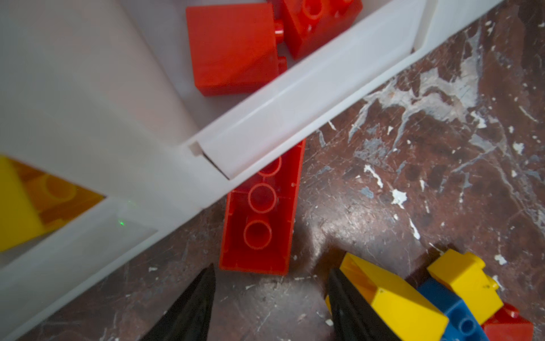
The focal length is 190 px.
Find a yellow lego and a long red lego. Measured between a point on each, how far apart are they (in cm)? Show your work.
Yellow lego: at (457, 270), depth ≈ 10.8 cm
Long red lego: at (262, 203), depth ≈ 9.0 cm
Offset across the image ≈ 11.6 cm
Depth offset = 10.8 - 9.0 = 1.8 cm
Straight-line distance = sqrt(offset across the image^2 + depth offset^2) = sqrt(11.6^2 + 1.8^2) = 11.7 cm
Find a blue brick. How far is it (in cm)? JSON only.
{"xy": [464, 329], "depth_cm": 10.2}
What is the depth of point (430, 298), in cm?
11.1
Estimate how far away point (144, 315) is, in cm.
10.9
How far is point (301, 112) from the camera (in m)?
0.071
